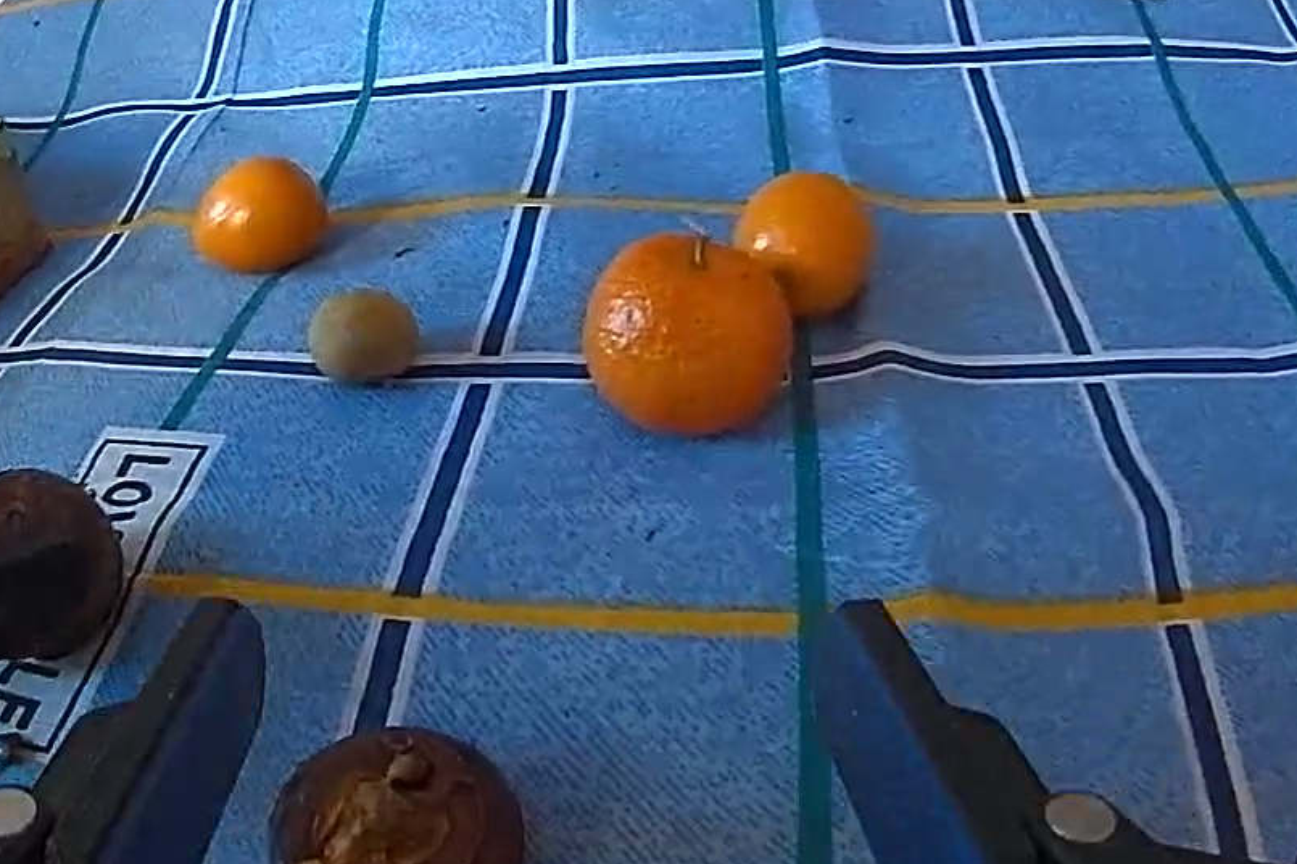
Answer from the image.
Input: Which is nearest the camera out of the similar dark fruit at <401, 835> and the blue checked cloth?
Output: similar dark fruit
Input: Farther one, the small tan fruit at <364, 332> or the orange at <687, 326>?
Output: small tan fruit
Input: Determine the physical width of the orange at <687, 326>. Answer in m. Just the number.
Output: 0.046
